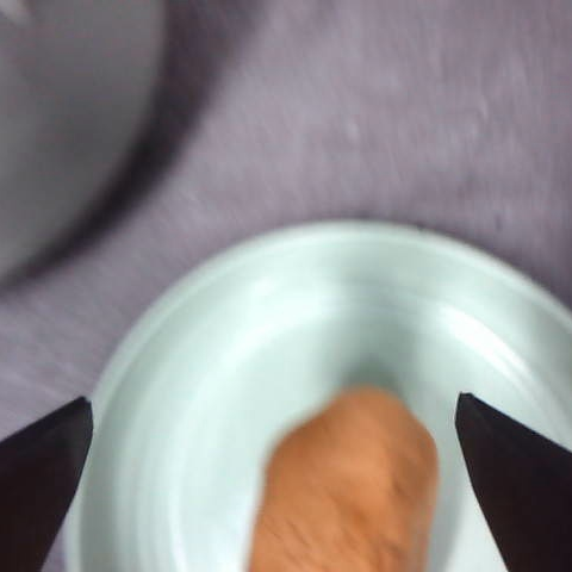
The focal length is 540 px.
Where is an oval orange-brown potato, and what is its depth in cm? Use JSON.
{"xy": [350, 485], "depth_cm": 14.5}
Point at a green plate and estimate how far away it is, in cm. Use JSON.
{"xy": [303, 312], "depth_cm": 21.5}
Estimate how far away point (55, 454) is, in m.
0.100
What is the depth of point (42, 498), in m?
0.096
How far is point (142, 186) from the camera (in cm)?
26.0
